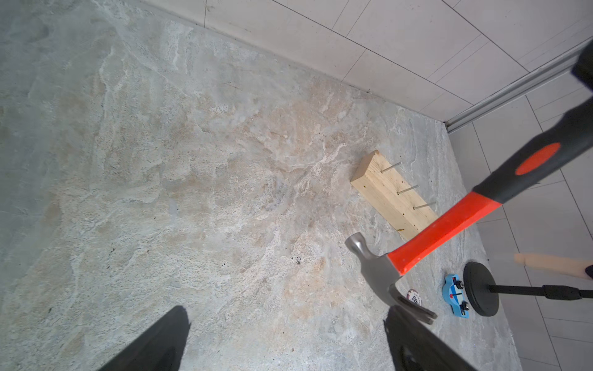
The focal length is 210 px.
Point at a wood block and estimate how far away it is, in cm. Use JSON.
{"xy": [377, 186], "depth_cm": 39.2}
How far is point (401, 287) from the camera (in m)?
0.394
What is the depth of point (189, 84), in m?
0.322
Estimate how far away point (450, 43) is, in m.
0.458
